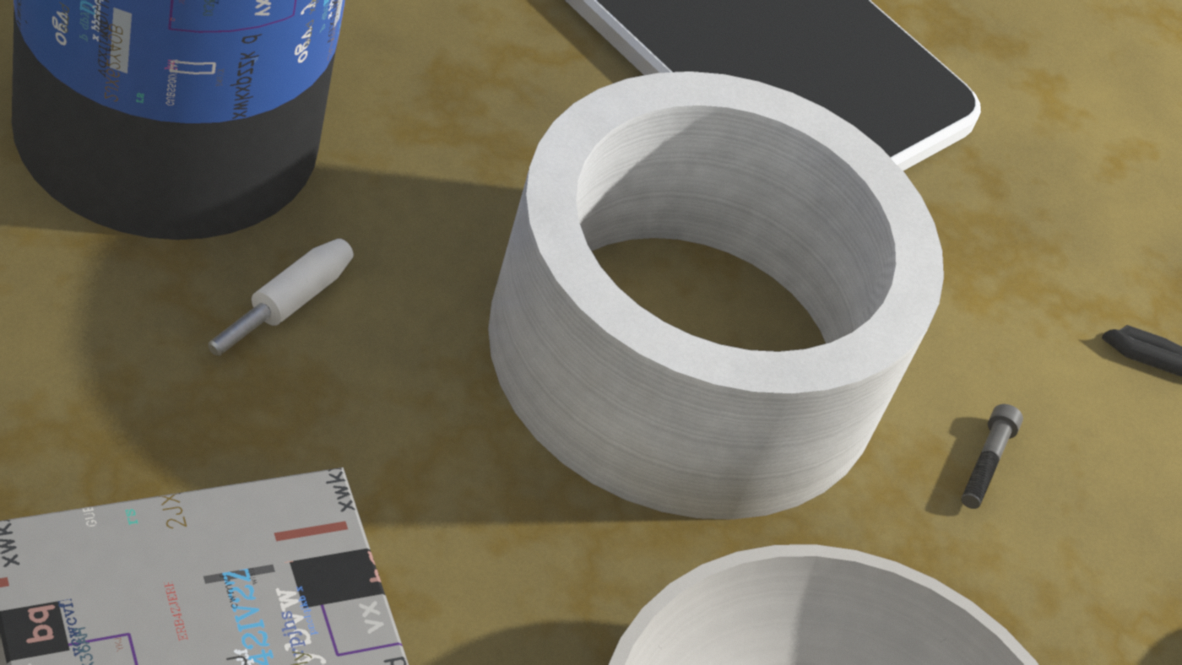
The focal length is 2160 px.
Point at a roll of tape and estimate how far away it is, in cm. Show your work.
Location: (750, 205)
Edges: (644, 505), (782, 89)
Span in pixels = √((782 - 644)² + (505 - 89)²) = 438 px
Physical span ≈ 10.9 cm
Depth = focal length · physical span / span in pixels = 2160 · 10.9 / 438 = 53.8 cm
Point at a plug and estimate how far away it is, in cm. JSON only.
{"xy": [288, 291], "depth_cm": 50.5}
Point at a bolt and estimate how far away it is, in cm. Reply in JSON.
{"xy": [991, 452], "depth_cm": 52.4}
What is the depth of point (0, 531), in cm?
42.7
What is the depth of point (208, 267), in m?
0.516
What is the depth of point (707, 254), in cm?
55.5
